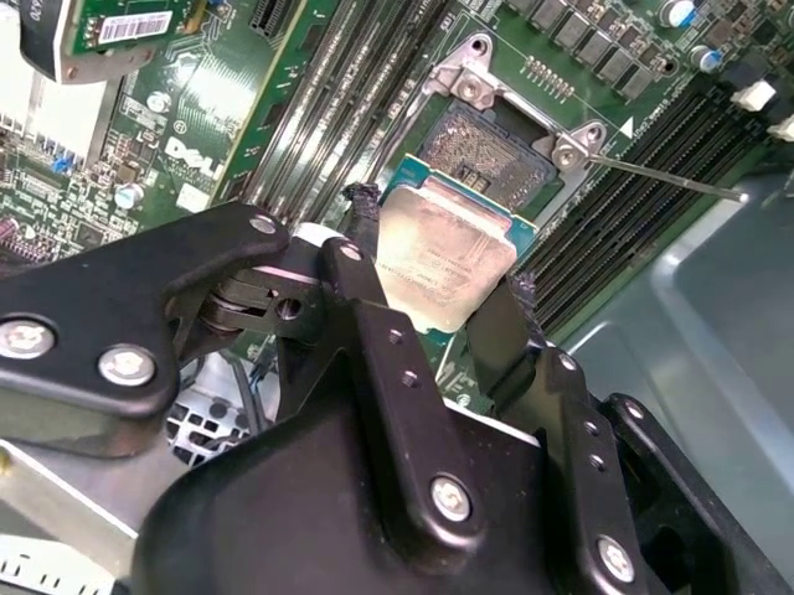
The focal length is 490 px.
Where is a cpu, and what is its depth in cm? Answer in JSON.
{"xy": [442, 267], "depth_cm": 14.7}
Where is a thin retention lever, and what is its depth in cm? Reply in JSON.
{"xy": [658, 174], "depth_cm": 15.4}
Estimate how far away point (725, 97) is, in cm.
16.7
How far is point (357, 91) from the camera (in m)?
0.183
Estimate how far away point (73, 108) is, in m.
0.185
